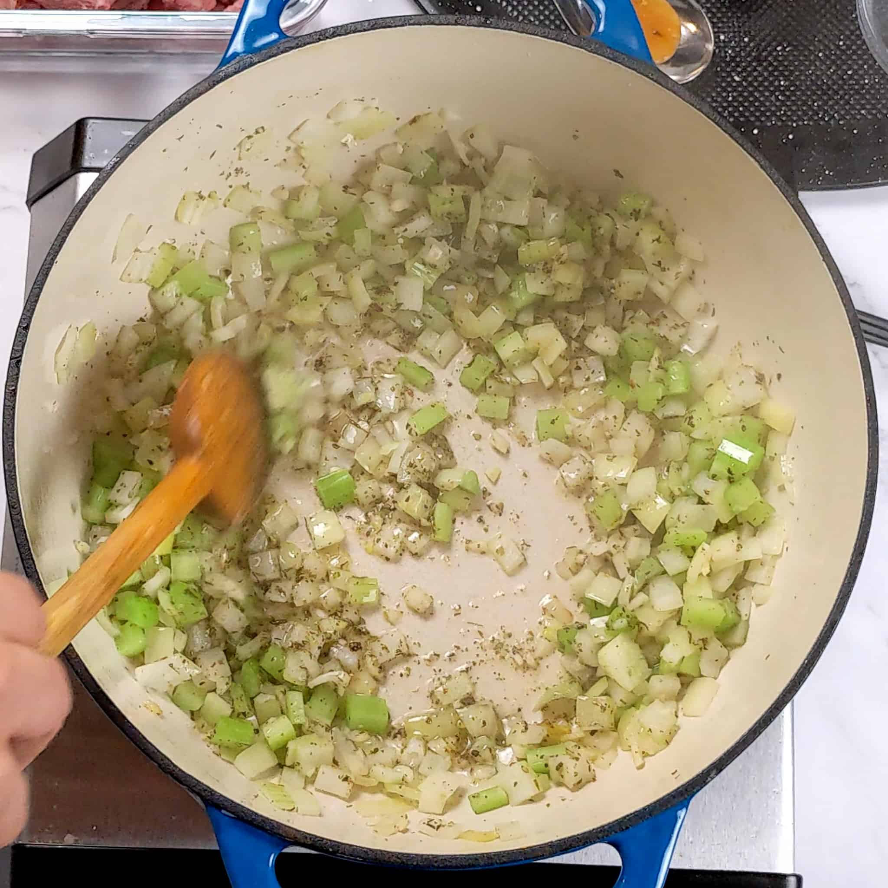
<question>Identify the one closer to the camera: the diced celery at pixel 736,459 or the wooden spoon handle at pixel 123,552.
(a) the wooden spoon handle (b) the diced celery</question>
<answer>a</answer>
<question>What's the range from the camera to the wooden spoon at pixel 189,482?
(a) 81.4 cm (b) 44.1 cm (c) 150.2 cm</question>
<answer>b</answer>
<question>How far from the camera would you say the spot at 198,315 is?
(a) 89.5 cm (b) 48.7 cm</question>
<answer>b</answer>
